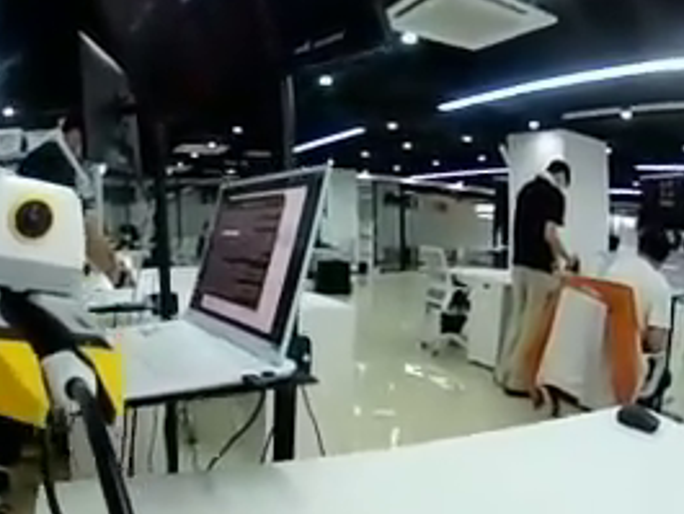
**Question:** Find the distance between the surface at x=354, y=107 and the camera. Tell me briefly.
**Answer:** 5.47 metres, roughly.

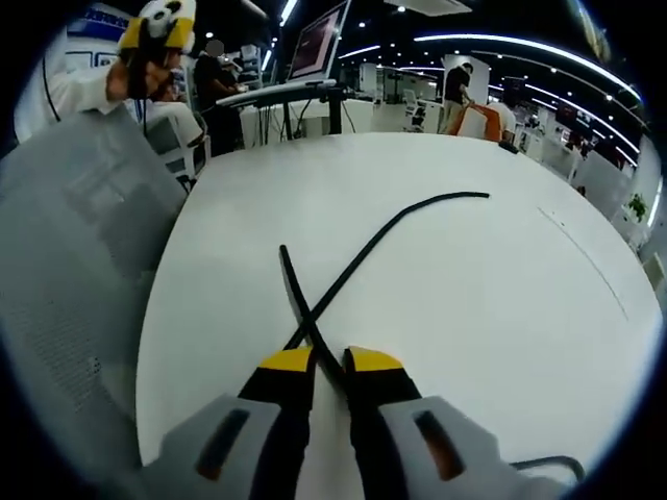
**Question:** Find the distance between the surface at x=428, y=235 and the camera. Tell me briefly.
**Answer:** 0.21 metres, roughly.

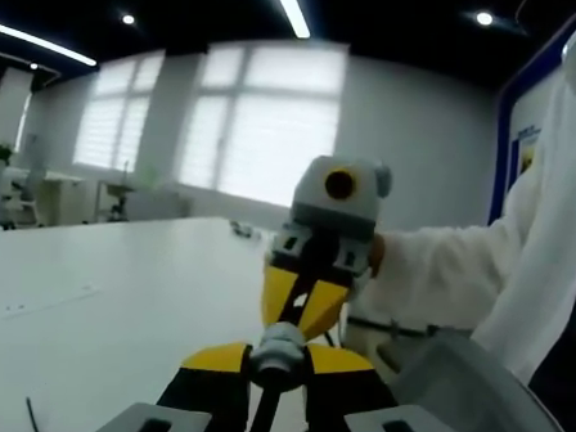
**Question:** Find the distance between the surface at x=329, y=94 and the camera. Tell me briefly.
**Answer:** 2.36 metres, roughly.

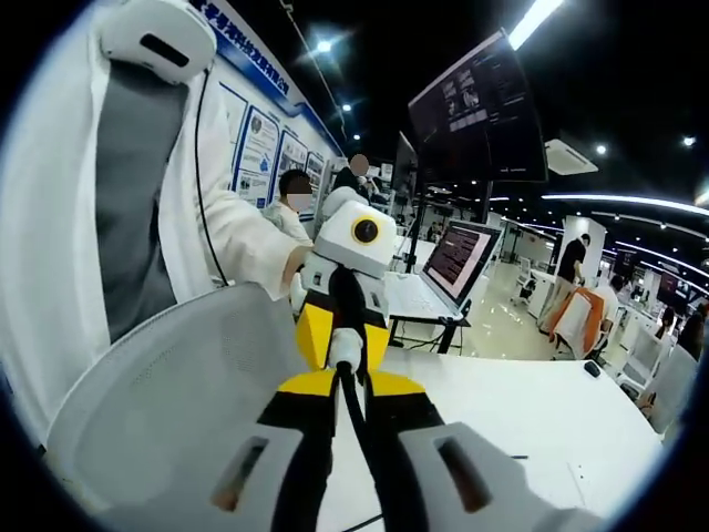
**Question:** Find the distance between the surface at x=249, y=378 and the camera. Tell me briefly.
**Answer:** 0.29 metres, roughly.

